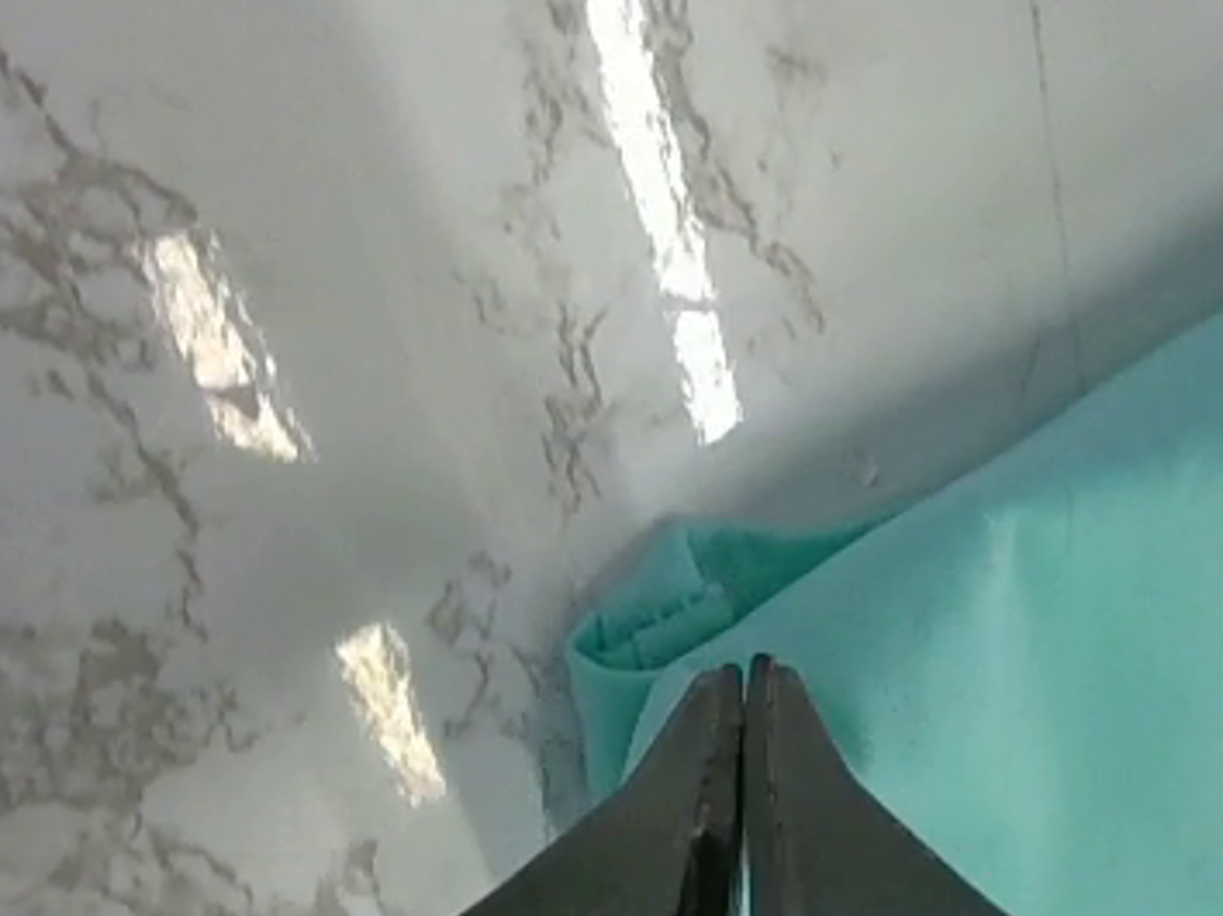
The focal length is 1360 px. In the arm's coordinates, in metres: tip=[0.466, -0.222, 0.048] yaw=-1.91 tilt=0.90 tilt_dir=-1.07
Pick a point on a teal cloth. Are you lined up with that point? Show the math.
Teal cloth: at (1145, 672)
Spot straight below the gripper: (566, 616)
Gap right in the image ≈ 0.102 m
Gap up in the image ≈ -0.027 m
Image right, in the arm's axes = (cos(yaw), sin(yaw)) = (cos(-1.91), sin(-1.91)) = (-0.333, -0.943)
Image up, in the arm's axes = (-sin(yaw), cos(yaw)) = (0.943, -0.333)
Move = gap right × image right + gap up × image up = 0.102 × (-0.333, -0.943) + (-0.027) × (0.943, -0.333) = (-0.059, -0.087) m
Target = tip + move = (0.466, -0.222) + (-0.059, -0.087) = (0.407, -0.309) m
Distance to move = √((-0.059)² + (-0.087)²) = 0.105 m
Lined up (within 0.02 m)? 0.105 ≥ 0.02, so no
